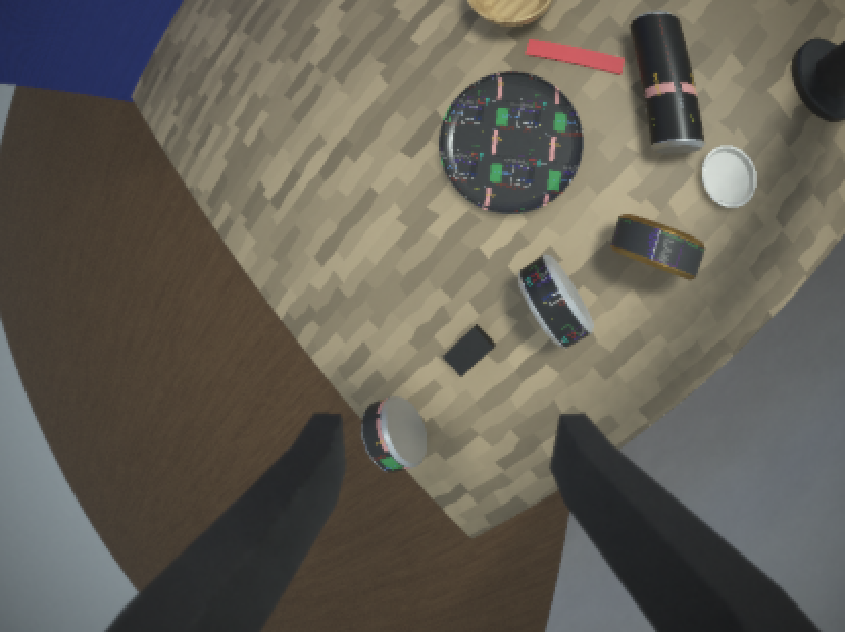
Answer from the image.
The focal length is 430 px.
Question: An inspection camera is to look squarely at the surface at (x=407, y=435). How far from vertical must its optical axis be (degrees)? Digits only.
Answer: 90

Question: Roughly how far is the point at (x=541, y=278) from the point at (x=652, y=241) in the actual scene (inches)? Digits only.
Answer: 4

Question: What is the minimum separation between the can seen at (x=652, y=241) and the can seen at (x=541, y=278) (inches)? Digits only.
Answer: 2

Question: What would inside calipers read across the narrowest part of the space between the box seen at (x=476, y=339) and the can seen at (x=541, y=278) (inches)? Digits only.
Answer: 3

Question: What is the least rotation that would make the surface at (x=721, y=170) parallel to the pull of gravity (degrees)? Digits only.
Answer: 90

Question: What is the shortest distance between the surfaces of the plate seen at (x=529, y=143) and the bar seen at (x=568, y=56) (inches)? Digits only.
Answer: 1

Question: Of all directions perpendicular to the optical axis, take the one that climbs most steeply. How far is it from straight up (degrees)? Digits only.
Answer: 65

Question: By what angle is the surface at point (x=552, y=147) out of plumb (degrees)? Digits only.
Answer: 90

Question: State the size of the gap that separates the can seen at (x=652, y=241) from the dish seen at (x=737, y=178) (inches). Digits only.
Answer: 2

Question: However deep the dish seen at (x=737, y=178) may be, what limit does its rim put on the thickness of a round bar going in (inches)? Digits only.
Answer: 2

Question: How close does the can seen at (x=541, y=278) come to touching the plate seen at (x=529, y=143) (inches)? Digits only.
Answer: 2

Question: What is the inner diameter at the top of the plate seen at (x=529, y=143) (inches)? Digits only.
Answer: 6

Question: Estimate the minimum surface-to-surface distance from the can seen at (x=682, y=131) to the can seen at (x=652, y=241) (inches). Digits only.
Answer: 3

